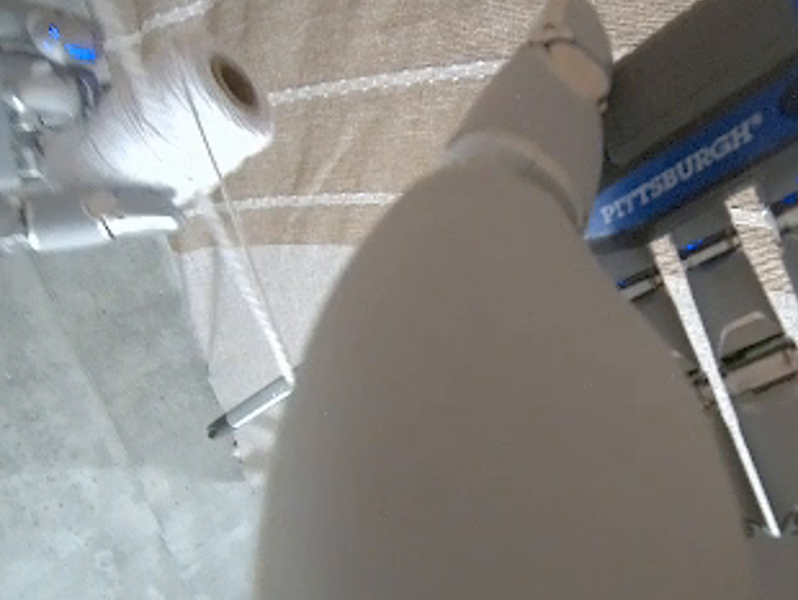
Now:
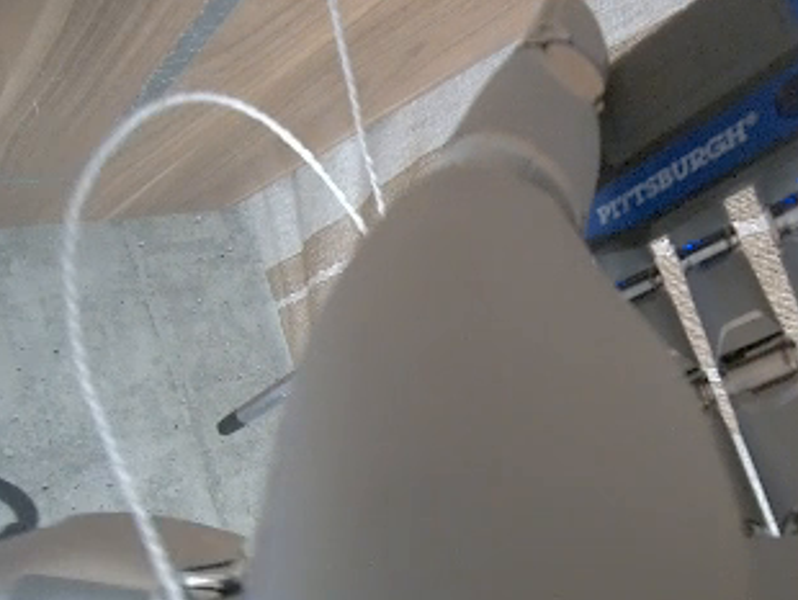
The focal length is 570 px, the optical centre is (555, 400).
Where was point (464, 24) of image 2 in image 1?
out of view
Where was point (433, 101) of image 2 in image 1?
out of view
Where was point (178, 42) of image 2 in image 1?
out of view
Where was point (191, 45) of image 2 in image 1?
out of view
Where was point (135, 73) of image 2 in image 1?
out of view
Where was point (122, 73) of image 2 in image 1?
out of view
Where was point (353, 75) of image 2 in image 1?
out of view
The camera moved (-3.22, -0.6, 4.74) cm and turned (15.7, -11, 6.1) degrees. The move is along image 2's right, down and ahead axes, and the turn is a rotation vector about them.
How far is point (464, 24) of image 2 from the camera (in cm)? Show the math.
Same point in image 1: out of view, so can't triangulate
Depth by eye ≈ 46.5 cm
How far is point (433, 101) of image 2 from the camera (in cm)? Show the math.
Same point in image 1: out of view, so can't triangulate
Depth by eye ≈ 59.8 cm
